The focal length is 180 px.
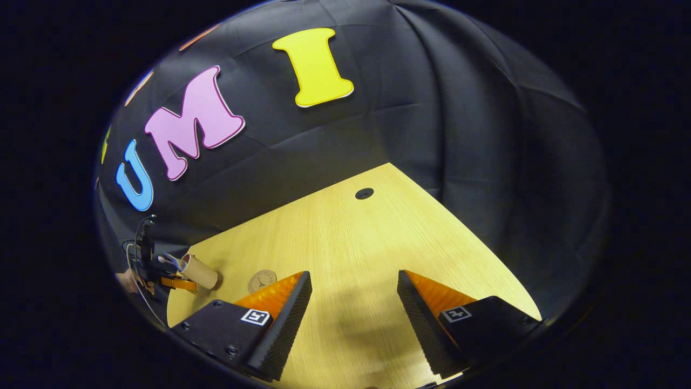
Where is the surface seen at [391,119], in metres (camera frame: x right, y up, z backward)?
(0.137, 0.281, -0.477)

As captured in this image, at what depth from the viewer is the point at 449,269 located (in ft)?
0.691

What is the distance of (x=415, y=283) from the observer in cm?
11.0

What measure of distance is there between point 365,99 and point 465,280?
1.754 ft

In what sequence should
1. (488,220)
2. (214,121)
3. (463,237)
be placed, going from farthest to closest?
(488,220)
(214,121)
(463,237)

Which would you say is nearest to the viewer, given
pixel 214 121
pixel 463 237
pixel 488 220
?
pixel 463 237

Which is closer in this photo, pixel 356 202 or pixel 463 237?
pixel 463 237

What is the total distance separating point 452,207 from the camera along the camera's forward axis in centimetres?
58.4

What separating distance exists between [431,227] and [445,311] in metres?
0.258

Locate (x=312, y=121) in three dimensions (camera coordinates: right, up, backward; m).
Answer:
(-0.098, 0.249, -0.443)

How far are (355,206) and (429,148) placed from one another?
0.346 m

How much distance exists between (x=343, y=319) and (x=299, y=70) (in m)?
0.620

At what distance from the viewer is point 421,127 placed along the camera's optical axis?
0.483 metres

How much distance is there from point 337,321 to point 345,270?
109 mm

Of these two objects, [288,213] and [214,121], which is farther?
[288,213]

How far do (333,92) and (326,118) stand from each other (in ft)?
0.298

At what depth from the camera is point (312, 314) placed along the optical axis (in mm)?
221

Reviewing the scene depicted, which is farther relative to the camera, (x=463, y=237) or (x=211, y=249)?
(x=211, y=249)

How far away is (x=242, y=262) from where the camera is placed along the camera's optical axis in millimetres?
398

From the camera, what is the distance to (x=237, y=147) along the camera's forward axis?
0.422 metres

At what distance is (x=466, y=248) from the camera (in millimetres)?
227

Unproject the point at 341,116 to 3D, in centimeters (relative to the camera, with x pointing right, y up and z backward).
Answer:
(-1.6, 26.9, -45.1)

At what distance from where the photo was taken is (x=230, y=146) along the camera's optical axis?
0.410 m
